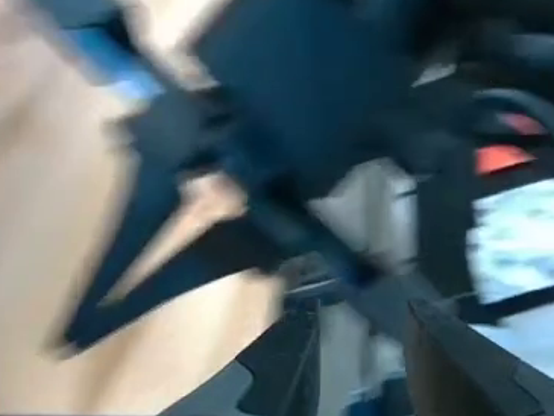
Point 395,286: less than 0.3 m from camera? yes
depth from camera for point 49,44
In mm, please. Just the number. 316
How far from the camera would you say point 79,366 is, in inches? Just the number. 10.1
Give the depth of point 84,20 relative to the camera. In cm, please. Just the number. 15.5
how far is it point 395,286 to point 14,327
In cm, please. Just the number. 18.3
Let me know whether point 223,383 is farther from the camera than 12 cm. no
